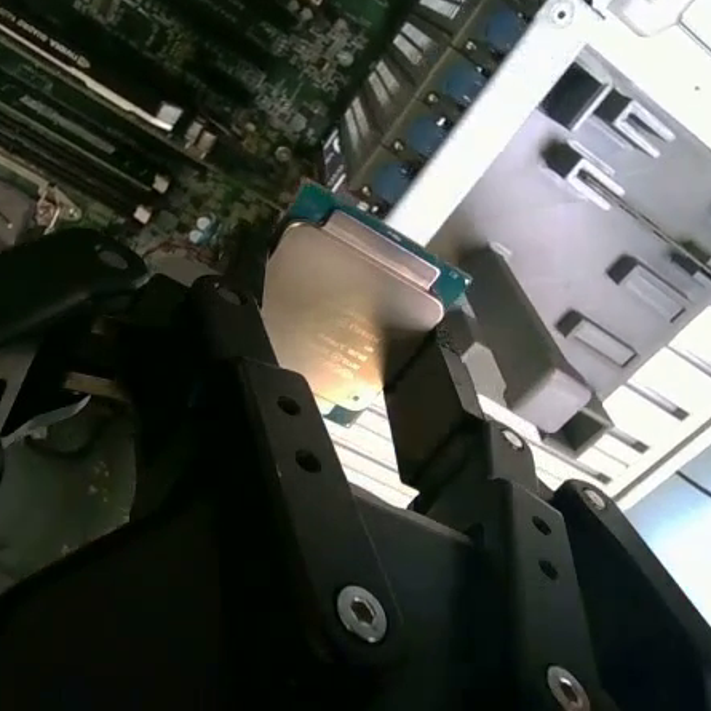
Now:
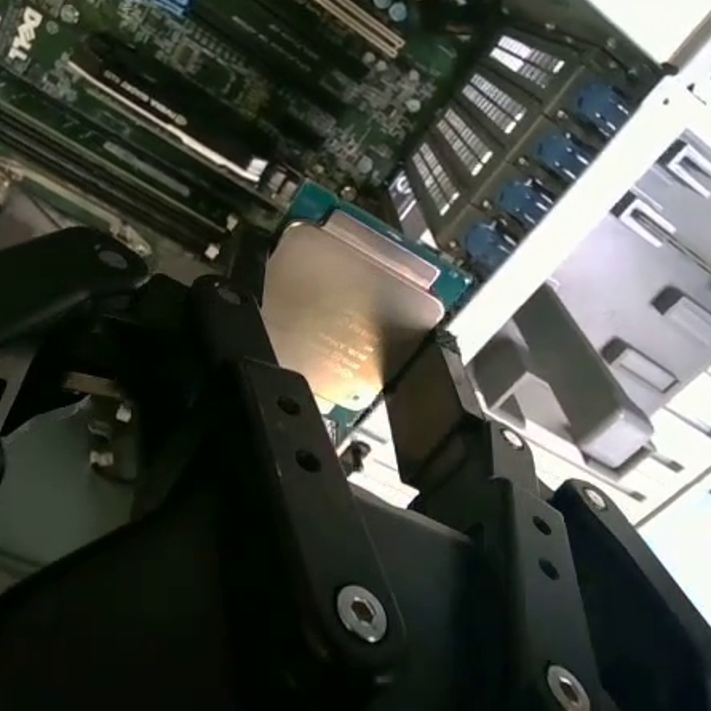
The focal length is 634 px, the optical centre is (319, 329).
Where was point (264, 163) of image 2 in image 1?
[178, 112]
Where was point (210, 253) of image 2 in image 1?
[139, 216]
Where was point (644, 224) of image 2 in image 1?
[593, 186]
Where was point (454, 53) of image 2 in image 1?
[385, 2]
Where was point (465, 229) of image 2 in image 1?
[376, 171]
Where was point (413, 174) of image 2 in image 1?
[343, 130]
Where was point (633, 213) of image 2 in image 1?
[579, 174]
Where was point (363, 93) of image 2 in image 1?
[293, 45]
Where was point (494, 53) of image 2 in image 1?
out of view
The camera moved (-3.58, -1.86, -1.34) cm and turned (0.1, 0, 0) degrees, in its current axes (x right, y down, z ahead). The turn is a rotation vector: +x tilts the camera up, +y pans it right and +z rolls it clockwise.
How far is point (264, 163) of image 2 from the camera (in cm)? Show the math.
Match in image 1: (178, 112)
Lens distortion: small
Without the rotation = (178, 112) rotated by (-0.1, 0, 0) degrees = (178, 113)
Parallax in x = 178 - 264 = -86 px
Pixels from centre = 178 - 319 = -141 px
Depth = (focal length · move right - pixels from centre · move ahead) / parallax = (634 · (-3.58) - (-141) · (-1.34)) / (-86) = (-2269.72 - 188.94) / (-86) = -2458.66 / (-86) = 28.6 cm
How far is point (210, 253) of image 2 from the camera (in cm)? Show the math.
Match in image 1: (139, 216)
Lens distortion: small
Without the rotation = (139, 216) rotated by (-0.1, 0, 0) degrees = (139, 217)
Parallax in x = 139 - 210 = -71 px
Pixels from centre = 139 - 319 = -180 px
Depth = (focal length · move right - pixels from centre · move ahead) / parallax = (634 · (-3.58) - (-180) · (-1.34)) / (-71) = (-2269.72 - 241.2) / (-71) = -2510.92 / (-71) = 35.4 cm
